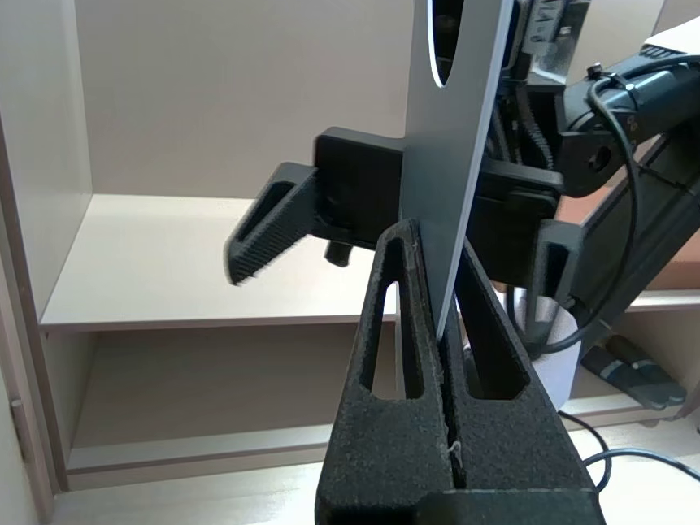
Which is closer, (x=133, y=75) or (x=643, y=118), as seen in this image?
(x=643, y=118)

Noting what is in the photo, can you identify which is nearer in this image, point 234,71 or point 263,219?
point 263,219

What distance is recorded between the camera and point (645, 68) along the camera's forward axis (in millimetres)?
348

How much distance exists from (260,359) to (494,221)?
1145 millimetres

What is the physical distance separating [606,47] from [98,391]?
1.476 metres

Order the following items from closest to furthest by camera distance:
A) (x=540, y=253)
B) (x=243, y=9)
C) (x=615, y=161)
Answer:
(x=540, y=253) → (x=615, y=161) → (x=243, y=9)

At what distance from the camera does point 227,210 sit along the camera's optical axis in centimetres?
121.7

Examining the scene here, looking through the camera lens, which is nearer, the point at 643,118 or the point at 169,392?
the point at 643,118

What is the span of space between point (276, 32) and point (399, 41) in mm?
271

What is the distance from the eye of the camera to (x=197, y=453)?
1.059 meters

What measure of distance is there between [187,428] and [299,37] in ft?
2.775

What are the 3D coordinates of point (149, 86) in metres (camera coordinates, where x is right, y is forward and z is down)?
(-0.412, 1.101, -0.361)

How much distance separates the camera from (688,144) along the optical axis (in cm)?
38.7

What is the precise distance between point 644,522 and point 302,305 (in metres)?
0.881

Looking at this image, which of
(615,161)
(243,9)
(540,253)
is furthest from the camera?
(243,9)

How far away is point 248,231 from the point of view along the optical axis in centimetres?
23.0

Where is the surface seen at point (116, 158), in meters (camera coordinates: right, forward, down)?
(-0.503, 1.160, -0.225)

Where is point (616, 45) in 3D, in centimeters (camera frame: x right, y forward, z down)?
(68.2, 132.2, -55.6)

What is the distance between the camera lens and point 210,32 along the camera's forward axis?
107.3 centimetres

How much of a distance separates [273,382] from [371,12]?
85.4 cm

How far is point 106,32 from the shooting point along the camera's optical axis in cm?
103.2

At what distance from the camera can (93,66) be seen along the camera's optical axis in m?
1.059

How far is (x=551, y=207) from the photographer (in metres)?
0.225
